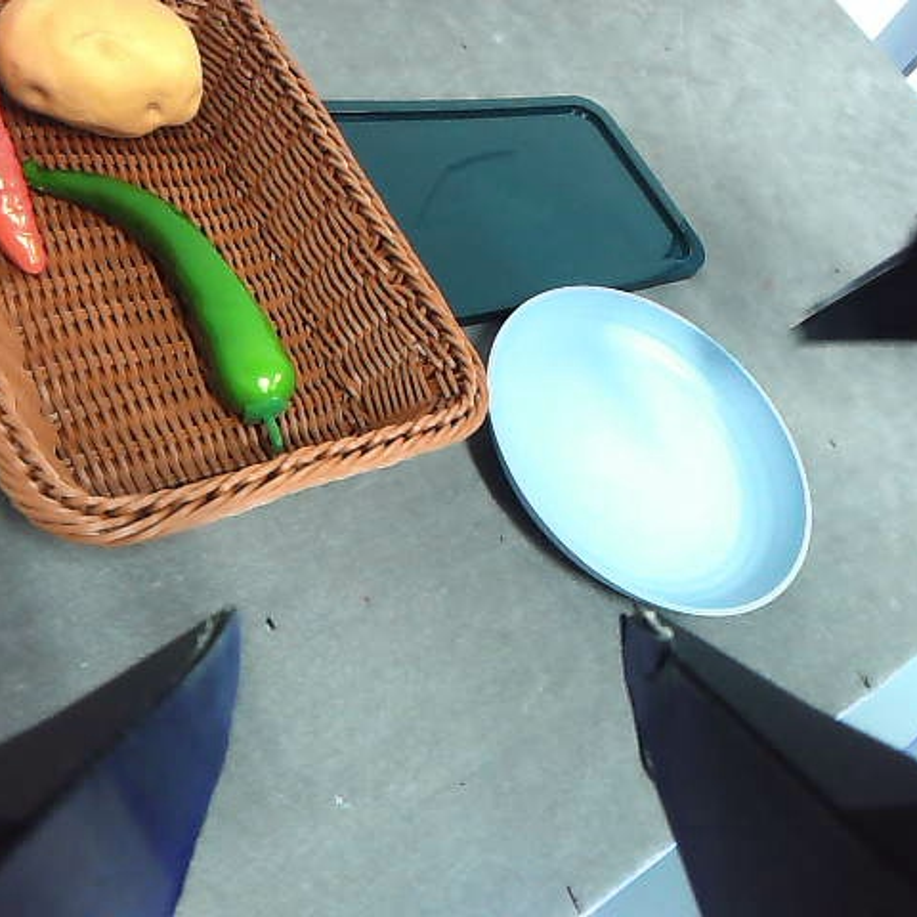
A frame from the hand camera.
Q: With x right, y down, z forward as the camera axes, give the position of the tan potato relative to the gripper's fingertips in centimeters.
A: -14.3, -20.0, 25.5
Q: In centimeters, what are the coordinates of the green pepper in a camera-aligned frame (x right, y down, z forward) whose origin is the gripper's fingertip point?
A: -7.5, -6.7, 22.8
